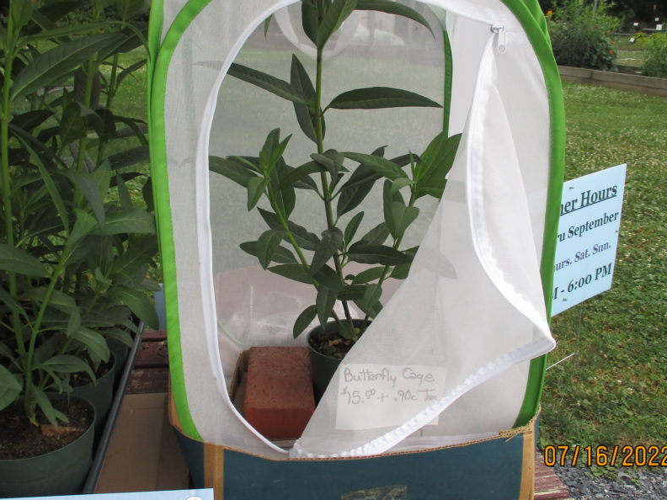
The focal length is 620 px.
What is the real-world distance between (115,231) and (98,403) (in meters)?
0.43

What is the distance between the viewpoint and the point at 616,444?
1.76 m

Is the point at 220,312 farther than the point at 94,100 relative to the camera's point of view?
Yes

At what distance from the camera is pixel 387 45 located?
1317 mm

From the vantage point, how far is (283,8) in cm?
118

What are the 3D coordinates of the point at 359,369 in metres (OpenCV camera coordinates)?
(0.03, 0.16, 0.86)

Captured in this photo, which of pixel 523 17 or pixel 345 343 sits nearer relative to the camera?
pixel 523 17

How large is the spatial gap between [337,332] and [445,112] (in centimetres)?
51

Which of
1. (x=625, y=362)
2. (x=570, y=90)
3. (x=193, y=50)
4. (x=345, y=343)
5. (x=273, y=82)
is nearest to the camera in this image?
(x=193, y=50)

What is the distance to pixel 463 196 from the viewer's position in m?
0.83

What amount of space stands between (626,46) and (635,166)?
1287cm

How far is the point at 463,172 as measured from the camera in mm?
823

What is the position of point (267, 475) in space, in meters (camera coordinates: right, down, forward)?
(-0.09, 0.31, 0.88)

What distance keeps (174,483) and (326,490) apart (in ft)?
0.94

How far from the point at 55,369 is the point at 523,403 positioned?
0.69 m

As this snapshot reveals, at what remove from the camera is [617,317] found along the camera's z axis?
7.91 ft

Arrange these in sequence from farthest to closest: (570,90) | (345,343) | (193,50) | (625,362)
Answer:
(570,90)
(625,362)
(345,343)
(193,50)

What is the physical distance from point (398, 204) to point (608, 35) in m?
10.4

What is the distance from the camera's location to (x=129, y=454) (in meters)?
1.09

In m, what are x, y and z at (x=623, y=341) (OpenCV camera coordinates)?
(1.01, 0.32, 2.26)

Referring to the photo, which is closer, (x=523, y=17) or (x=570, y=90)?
(x=523, y=17)

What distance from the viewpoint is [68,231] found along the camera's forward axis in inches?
32.7

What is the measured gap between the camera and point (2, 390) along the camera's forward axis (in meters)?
0.80
